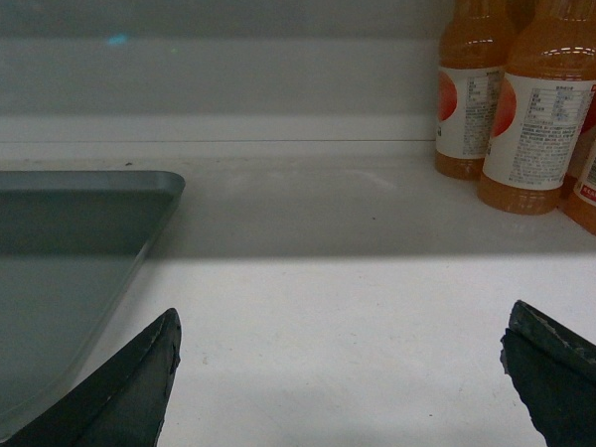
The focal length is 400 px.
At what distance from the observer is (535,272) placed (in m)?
0.265

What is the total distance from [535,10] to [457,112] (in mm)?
100

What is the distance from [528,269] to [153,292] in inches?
9.84

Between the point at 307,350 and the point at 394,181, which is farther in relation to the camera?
the point at 394,181

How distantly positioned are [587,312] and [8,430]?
0.979 feet

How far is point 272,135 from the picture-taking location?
18.21 inches

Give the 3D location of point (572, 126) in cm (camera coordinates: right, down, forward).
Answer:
(20.0, -7.1, 28.5)

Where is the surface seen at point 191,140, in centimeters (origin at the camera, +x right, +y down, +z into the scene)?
(-12.4, -9.6, 46.3)

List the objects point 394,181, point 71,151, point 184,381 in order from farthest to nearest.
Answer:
point 71,151 → point 394,181 → point 184,381

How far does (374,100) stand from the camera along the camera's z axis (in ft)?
1.457

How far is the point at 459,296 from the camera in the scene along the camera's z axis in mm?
245

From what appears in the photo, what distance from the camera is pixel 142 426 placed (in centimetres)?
8.1

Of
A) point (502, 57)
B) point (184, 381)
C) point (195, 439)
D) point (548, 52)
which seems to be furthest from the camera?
point (502, 57)

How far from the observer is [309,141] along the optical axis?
0.465 meters

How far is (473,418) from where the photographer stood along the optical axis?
6.69 inches

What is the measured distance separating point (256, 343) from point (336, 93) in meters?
0.317

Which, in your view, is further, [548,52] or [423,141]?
[423,141]

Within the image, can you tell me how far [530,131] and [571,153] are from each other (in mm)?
38

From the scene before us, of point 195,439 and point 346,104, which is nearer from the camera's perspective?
point 195,439

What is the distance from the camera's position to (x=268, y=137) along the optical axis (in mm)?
463

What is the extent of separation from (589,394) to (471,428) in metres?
0.110

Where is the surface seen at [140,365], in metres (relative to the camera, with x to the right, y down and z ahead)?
(-0.031, 0.028, 0.078)

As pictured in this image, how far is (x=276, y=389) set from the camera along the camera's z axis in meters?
0.185
